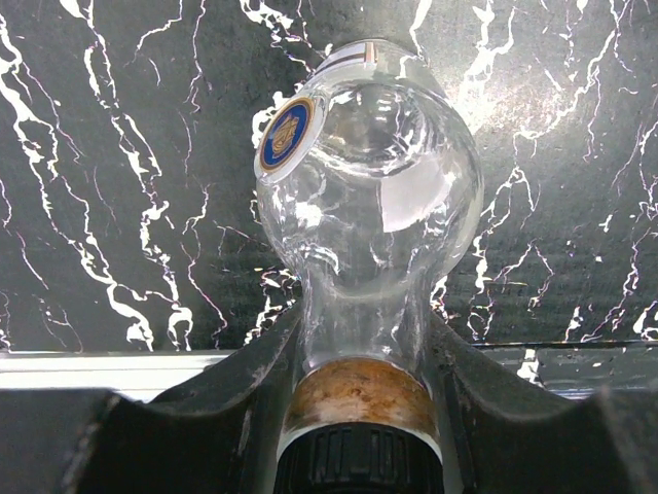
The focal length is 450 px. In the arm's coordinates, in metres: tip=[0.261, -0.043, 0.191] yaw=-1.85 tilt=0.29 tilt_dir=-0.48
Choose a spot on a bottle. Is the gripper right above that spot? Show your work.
Bottle: at (368, 174)
Where the gripper would land: (351, 131)
Gap right in the image ≈ 0.002 m
Gap up in the image ≈ 0.043 m, ignoring height (the point only appears below the landing spot because of the viewpoint)
Image right, in the arm's axes = (cos(yaw), sin(yaw)) = (cos(-1.85), sin(-1.85)) = (-0.276, -0.961)
Image up, in the arm's axes = (-sin(yaw), cos(yaw)) = (0.961, -0.276)
Move = gap right · image right + gap up · image up = 0.002 · (-0.276, -0.961) + 0.043 · (0.961, -0.276) = (0.041, -0.014) m
Target = tip + move = (0.261, -0.043) + (0.041, -0.014) = (0.302, -0.057) m
Distance to move = √(0.041² + (-0.014)²) = 0.043 m
Lined up (within 0.02 m)? 0.043 ≥ 0.02, so no
